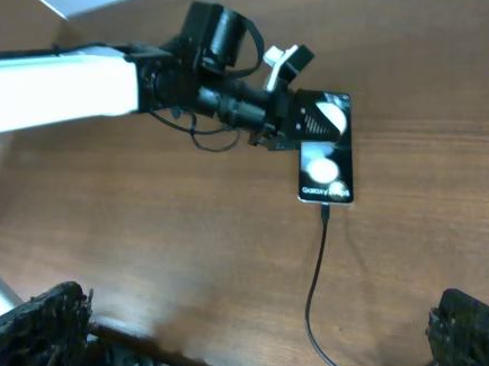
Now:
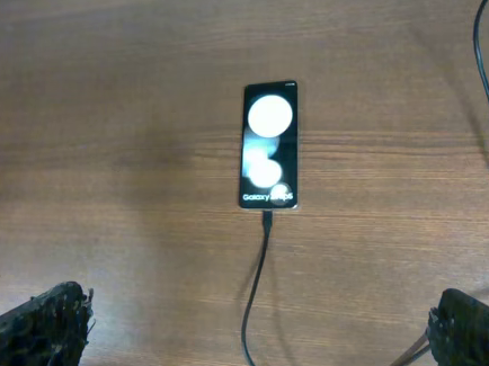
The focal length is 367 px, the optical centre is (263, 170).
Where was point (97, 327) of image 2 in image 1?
[185, 279]
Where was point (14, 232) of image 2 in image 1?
[133, 198]
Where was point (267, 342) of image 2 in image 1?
[327, 303]
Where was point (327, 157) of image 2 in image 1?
[396, 143]
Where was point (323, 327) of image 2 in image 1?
[380, 294]
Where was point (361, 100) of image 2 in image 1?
[433, 93]
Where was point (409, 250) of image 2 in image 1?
[472, 231]
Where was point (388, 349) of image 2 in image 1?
hidden
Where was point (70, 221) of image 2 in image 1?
[175, 191]
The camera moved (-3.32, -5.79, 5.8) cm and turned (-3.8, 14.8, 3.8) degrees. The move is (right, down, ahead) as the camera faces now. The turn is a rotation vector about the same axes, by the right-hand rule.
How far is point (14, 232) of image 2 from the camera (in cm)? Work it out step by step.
In image 1: (133, 198)
Lens distortion: small
Corrected for the turn = (133, 198) rotated by (3.8, -14.8, -3.8) degrees = (15, 189)
Disparity in y = 189 - 232 = -43 px
Pixels from centre = 189 - 170 = 19 px
Depth = (focal length * move down - pixels from centre * move ahead) / disparity = (367 * (-5.79) - 19 * 5.8) / (-43) = (-2124.93 - 110.2) / (-43) = -2235.13 / (-43) = 52.0 cm
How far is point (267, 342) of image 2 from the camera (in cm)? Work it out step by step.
In image 1: (327, 303)
Lens distortion: small
Corrected for the turn = (327, 303) rotated by (3.8, -14.8, -3.8) degrees = (239, 273)
Disparity in y = 273 - 342 = -69 px
Pixels from centre = 273 - 170 = 103 px
Depth = (focal length * move down - pixels from centre * move ahead) / disparity = (367 * (-5.79) - 103 * 5.8) / (-69) = (-2124.93 - 597.4) / (-69) = -2722.33 / (-69) = 39.5 cm
